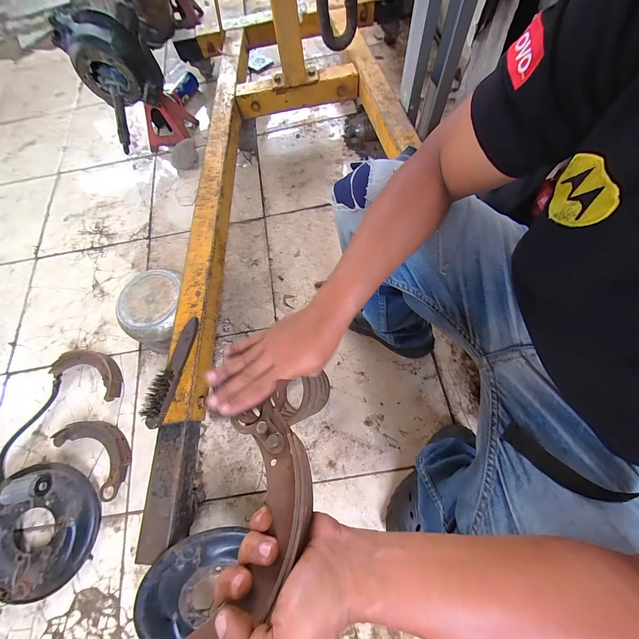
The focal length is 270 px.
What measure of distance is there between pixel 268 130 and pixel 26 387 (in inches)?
45.18

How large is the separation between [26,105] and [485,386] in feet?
6.430

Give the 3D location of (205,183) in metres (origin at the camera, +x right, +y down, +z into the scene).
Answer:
(-0.320, -0.381, 0.762)

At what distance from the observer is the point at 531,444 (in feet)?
0.941

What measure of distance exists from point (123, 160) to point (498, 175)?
4.202 ft

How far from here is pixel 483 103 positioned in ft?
0.783

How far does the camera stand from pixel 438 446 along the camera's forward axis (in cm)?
54.2

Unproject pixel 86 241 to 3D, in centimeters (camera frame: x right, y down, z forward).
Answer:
(-78.8, -26.2, 91.8)

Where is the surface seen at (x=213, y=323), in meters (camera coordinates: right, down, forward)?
(-0.261, 0.009, 0.670)

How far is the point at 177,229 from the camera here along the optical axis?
929mm

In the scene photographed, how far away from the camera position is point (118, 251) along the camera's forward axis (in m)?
0.899

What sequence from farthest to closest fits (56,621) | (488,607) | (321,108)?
(321,108) → (56,621) → (488,607)

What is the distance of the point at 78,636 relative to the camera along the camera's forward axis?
1.874 ft

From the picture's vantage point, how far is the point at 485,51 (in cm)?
86.5

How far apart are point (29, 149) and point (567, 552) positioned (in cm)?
178.7

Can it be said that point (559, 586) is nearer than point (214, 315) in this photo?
Yes

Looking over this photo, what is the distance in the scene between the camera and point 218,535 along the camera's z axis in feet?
1.571

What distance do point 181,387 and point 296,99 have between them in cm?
93.2

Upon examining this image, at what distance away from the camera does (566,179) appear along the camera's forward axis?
21.8 cm

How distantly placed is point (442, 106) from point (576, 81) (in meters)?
0.819

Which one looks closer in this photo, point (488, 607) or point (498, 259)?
point (488, 607)

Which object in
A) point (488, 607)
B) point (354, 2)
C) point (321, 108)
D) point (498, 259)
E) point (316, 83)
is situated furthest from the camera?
point (321, 108)

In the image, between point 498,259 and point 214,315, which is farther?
point 214,315
